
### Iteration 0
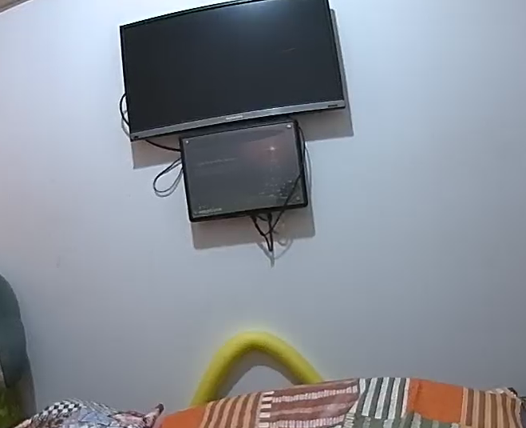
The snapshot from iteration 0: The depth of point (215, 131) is 1.6 m.

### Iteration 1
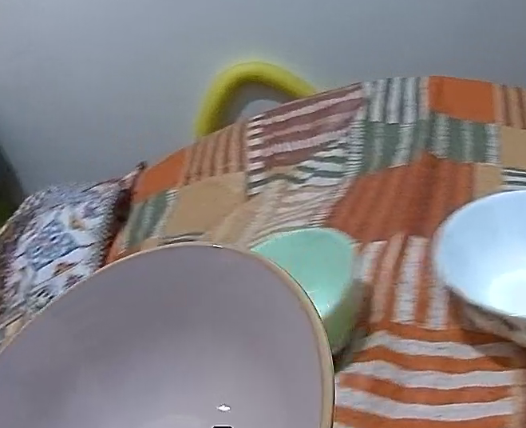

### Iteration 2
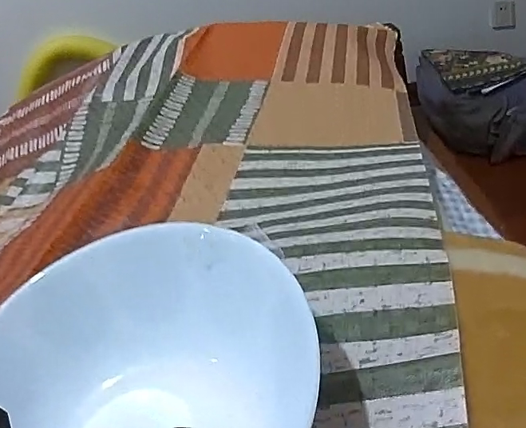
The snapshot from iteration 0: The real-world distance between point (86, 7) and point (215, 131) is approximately 0.8 m.
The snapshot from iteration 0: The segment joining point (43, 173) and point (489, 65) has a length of 1.7 m.
